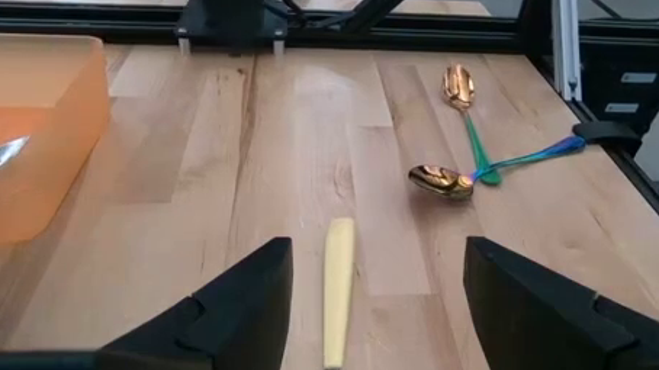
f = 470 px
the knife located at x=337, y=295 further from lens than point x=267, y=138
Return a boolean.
false

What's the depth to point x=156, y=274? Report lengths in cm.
roughly 29.5 cm

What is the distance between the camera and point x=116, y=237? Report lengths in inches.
roughly 12.5 in

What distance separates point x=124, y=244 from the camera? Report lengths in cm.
roughly 31.2 cm

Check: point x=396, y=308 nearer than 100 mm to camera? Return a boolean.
false

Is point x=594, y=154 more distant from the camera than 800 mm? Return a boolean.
false

